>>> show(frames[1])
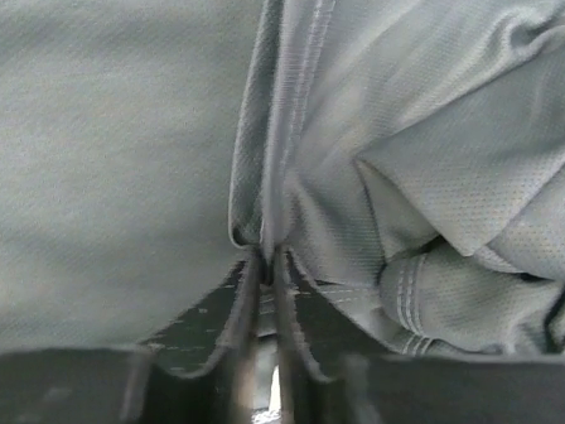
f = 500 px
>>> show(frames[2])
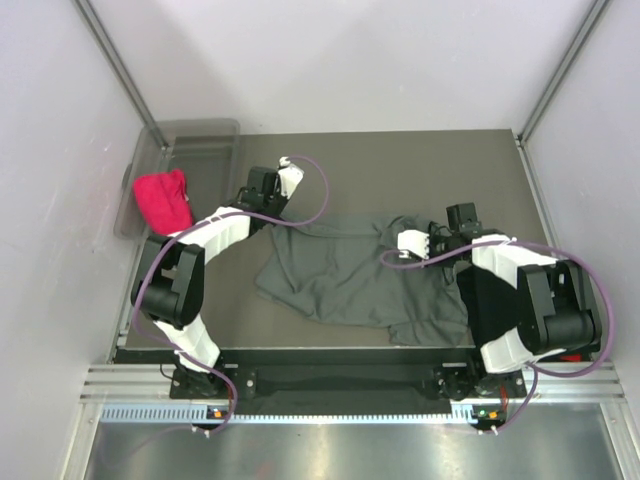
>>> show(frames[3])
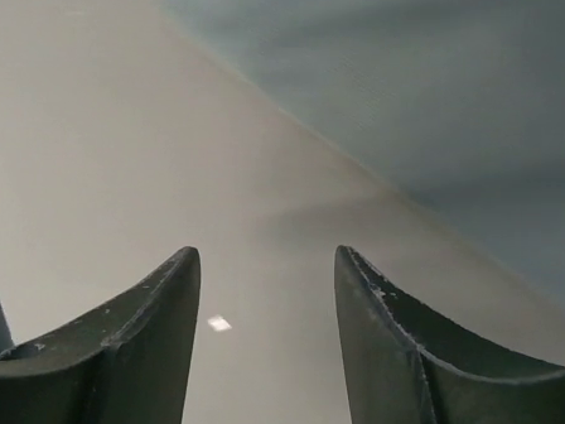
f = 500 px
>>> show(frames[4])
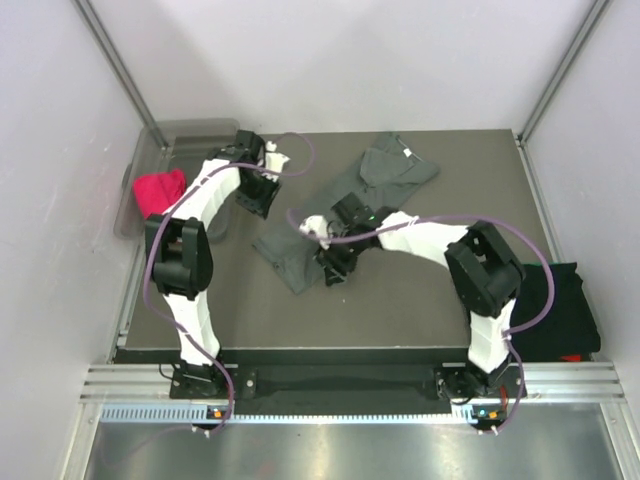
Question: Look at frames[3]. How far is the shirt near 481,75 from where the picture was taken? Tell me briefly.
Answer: 15 cm or so.

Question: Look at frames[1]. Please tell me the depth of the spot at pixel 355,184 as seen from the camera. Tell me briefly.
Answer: 15 cm or so.

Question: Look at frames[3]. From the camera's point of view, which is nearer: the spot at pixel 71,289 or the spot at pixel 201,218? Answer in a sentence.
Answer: That would be the spot at pixel 201,218.

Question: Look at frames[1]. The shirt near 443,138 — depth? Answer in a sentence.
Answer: It's roughly 14 cm from the lens.

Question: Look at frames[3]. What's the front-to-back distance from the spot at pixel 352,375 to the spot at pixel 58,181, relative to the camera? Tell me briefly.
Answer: 9 cm.

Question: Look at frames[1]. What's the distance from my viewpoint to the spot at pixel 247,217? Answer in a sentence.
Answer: The camera is 15 cm from the spot at pixel 247,217.

